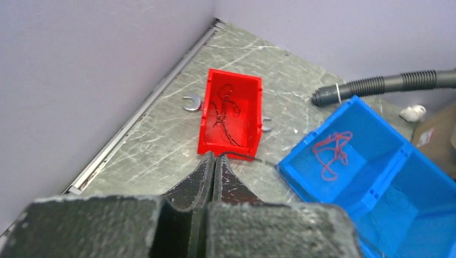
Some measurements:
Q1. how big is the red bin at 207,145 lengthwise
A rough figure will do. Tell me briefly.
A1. The true length of the red bin at 207,145, not its pixel size, is 17 centimetres.

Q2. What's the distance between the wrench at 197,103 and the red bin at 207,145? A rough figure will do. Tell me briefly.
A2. From the wrench at 197,103 to the red bin at 207,145 it is 14 centimetres.

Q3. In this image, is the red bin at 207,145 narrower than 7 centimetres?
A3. no

